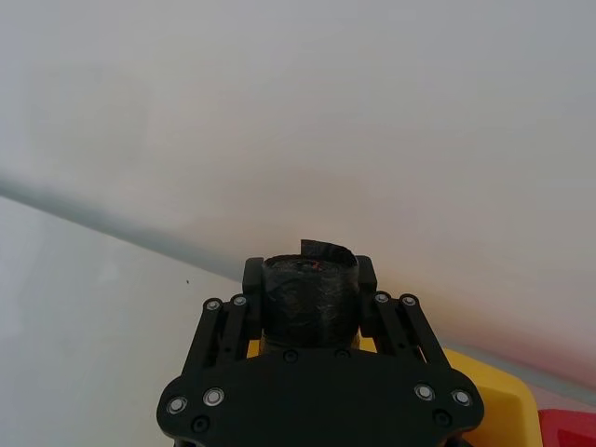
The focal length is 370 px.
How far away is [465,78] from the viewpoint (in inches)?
5.03

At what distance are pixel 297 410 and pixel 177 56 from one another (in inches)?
5.34

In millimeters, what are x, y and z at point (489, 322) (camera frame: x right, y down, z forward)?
(137, 70, 260)

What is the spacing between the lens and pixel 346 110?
149 mm

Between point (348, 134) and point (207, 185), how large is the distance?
0.090 m

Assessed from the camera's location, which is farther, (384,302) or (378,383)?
(384,302)

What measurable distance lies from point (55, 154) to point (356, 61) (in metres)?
0.187

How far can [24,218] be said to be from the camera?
0.790 ft

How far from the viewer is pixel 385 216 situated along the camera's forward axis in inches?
7.55

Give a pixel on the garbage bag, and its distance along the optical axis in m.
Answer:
(309, 302), 0.152 m

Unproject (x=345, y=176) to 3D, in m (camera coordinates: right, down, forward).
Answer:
(0.023, -0.023, 0.177)

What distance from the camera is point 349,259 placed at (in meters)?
0.169

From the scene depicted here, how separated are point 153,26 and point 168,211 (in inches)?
4.89

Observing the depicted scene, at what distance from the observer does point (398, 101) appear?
14.1 cm

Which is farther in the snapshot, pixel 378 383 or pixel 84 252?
pixel 84 252

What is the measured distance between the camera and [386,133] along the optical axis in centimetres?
15.3

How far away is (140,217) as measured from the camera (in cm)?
25.2

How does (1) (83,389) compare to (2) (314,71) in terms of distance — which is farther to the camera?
(1) (83,389)
